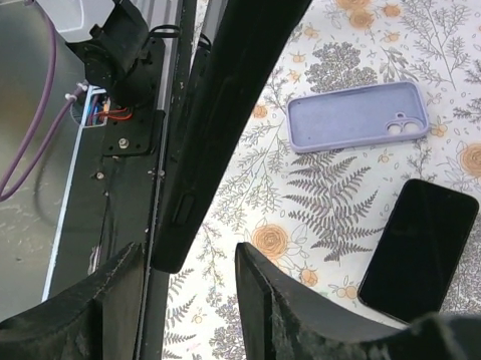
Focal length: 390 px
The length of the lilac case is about 0.153 meters.
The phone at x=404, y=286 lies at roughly 0.380 meters from the camera.
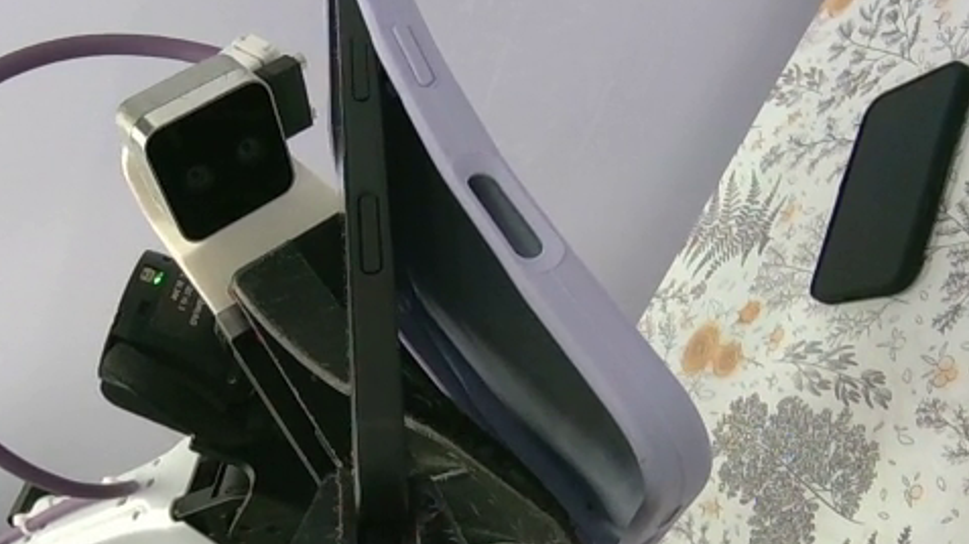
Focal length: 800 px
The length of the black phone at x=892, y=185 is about 0.150 meters.
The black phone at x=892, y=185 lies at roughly 0.490 meters from the camera.
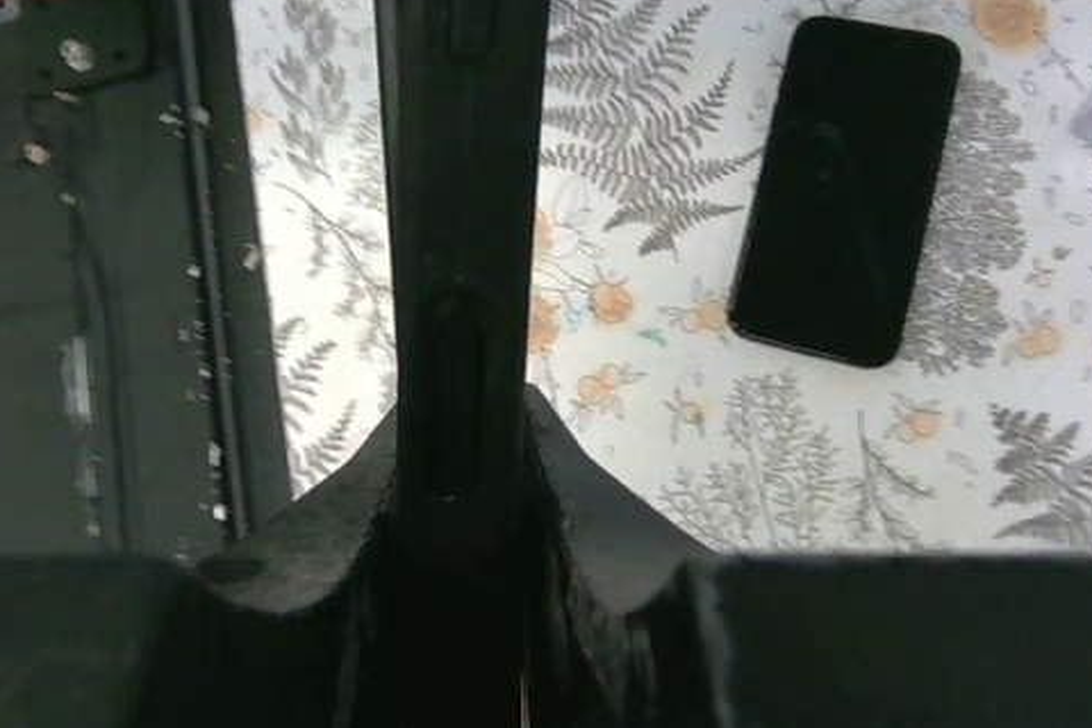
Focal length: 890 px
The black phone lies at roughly 0.381 meters from the camera.
